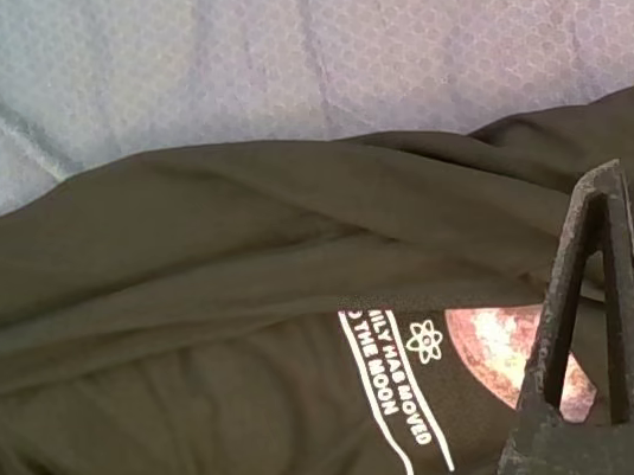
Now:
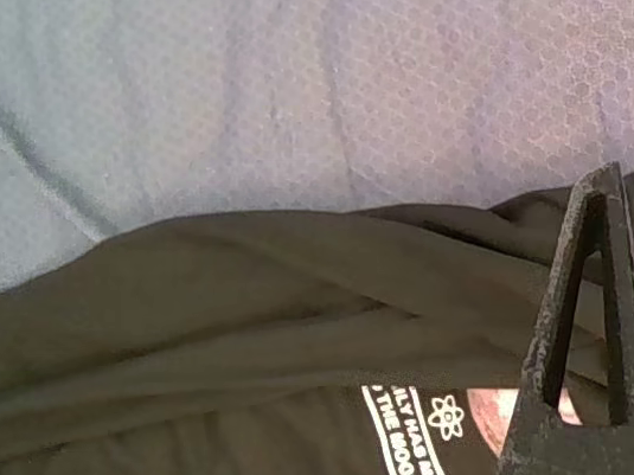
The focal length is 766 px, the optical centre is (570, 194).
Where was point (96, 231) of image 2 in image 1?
[60, 169]
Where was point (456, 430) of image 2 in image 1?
[435, 353]
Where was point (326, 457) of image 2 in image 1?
[305, 386]
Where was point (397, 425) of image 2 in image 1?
[375, 352]
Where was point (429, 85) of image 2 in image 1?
[405, 16]
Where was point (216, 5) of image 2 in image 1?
out of view
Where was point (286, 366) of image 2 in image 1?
[265, 294]
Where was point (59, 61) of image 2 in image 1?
out of view
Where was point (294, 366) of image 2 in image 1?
[273, 294]
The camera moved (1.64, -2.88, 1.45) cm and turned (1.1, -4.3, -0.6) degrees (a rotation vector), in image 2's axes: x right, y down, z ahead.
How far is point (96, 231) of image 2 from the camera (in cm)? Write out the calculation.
Match in image 1: (60, 169)
Lens distortion: too large to triangulate
Depth by eye ≈ 42.6 cm
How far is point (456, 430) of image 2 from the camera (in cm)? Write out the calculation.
Match in image 1: (435, 353)
Lens distortion: small
Corrected for the turn = (435, 353) rotated by (-1.1, 4.3, 0.6) degrees = (491, 366)
Shift in y = 366 − 430 = -64 px
Pixels from centre = 366 − 194 = 172 px
Depth = (focal length × move down − pixels from centre × move ahead) / shift = (766 × (-2.88) − 172 × 1.45) / (-64) = (-2206.08 − 249.4) / (-64) = -2455.48 / (-64) = 38.4 cm
